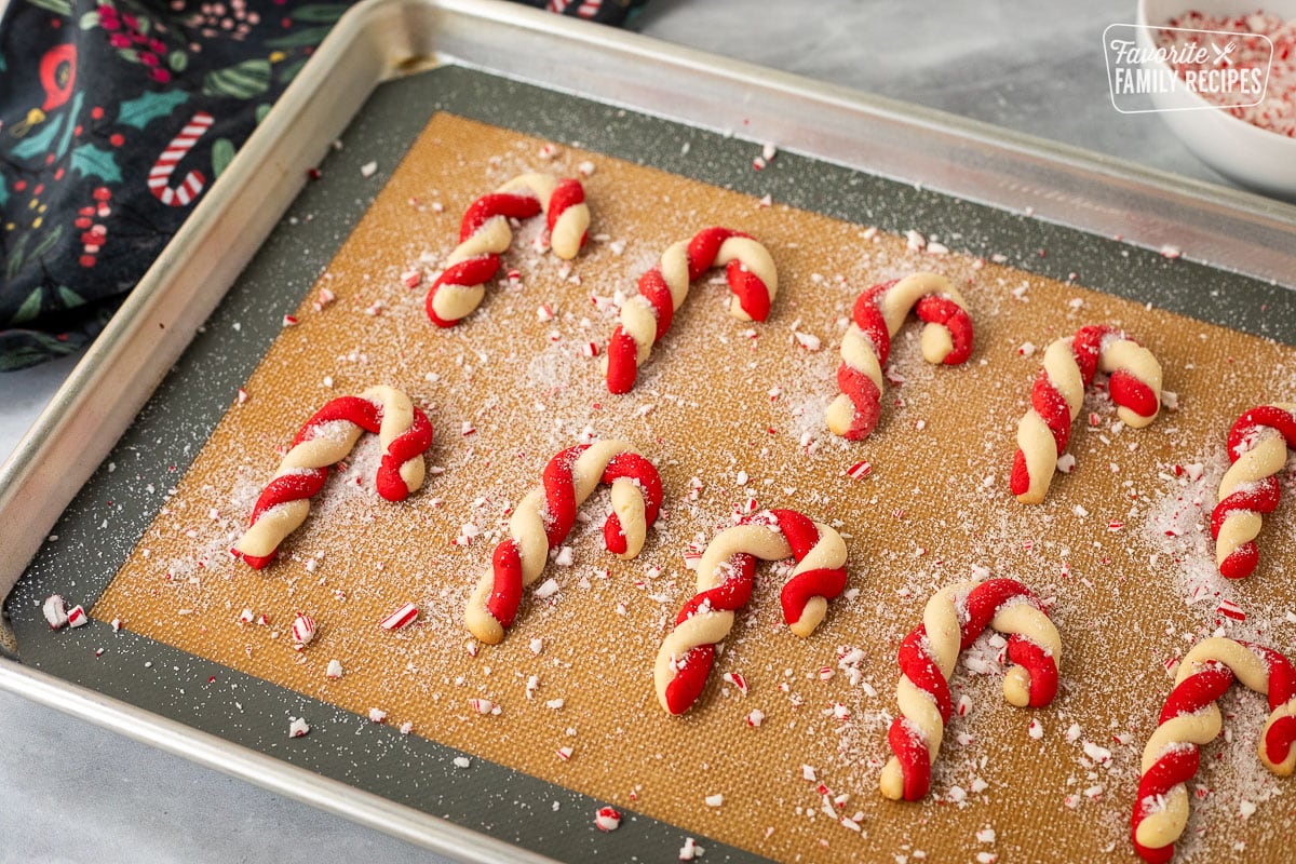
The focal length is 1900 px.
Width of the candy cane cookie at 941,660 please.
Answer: 48 mm
